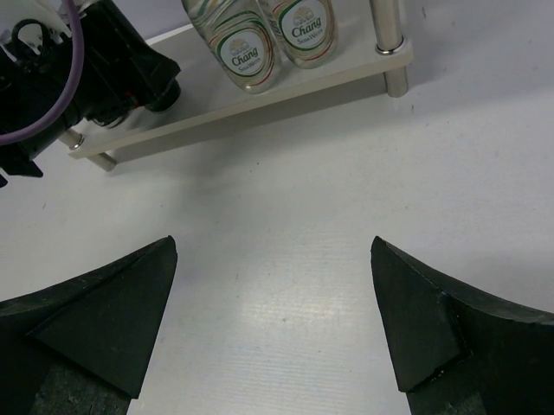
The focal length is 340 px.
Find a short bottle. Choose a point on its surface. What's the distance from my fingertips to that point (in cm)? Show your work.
Where the fingertips would meet: pixel (271, 248), depth ≈ 14.9 cm
Short bottle: pixel (231, 26), depth ≈ 31.8 cm
Forward = object depth - fingertip depth = 31.8 - 14.9 = 16.9 cm
Right of the fingertips ≈ -4.4 cm
Down from the fingertips ≈ -18.8 cm
Distance = √(forward² + right² + down²) = √(16.9² + (-4.4)² + (-18.8)²) = 25.7 cm
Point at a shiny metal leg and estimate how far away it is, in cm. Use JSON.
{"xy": [72, 138], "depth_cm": 49.5}
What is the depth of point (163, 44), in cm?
54.2
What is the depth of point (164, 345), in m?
0.37
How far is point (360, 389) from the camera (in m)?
0.28
